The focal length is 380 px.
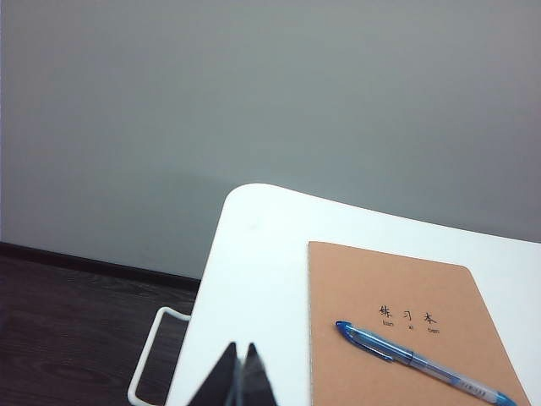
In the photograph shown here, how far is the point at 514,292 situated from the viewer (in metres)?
0.41

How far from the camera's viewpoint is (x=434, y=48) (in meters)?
0.67

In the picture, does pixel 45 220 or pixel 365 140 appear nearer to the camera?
pixel 365 140

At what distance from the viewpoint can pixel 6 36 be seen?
0.73 m

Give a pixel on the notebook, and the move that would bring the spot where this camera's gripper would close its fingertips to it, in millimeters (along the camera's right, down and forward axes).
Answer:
[380,287], offset (111, 44, 285)

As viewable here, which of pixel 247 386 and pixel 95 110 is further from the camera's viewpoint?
pixel 95 110

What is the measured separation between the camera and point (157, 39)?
2.333 ft

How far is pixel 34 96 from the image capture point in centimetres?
81.2

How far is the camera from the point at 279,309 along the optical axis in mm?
339

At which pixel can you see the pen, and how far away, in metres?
[414,361], 0.313 metres

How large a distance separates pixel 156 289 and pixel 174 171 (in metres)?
0.45

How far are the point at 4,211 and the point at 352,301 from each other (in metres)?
1.07

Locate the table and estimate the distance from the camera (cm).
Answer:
[254,253], 38.8 cm

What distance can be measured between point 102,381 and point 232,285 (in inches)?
31.13

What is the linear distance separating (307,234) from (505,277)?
22.2 cm

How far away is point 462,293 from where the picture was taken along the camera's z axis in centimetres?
39.2

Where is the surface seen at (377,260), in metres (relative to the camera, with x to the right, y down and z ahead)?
(0.106, 0.061, 0.409)

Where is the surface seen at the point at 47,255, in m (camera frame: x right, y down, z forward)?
(-0.683, 0.154, 1.146)

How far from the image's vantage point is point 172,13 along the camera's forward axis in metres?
0.68

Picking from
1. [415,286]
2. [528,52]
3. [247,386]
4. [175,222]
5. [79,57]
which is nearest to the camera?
[247,386]
